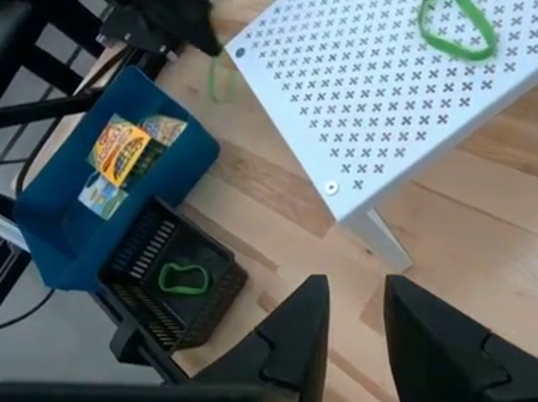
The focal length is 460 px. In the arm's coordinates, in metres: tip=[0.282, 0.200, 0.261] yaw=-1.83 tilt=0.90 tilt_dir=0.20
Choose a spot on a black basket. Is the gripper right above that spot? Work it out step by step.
Black basket: pixel (158, 225)
Where the gripper would land: (512, 379)
Error right in the image ≈ -0.338 m
Error up in the image ≈ 0.171 m
Image right, in the arm's axes = (cos(yaw), sin(yaw)) = (cos(-1.83), sin(-1.83)) = (-0.256, -0.967)
Image up, in the arm's axes = (-sin(yaw), cos(yaw)) = (0.967, -0.256)
Move = error right * image right + error up * image up = -0.338 * (-0.256, -0.967) + 0.171 * (0.967, -0.256) = (0.252, 0.283) m
Goal = tip + move = (0.282, 0.200) + (0.252, 0.283) = (0.534, 0.483) m
Distance to move = sqrt(0.252^2 + 0.283^2) = 0.379 m
Lined up (within 0.02 m)? 0.379 >= 0.02, so no
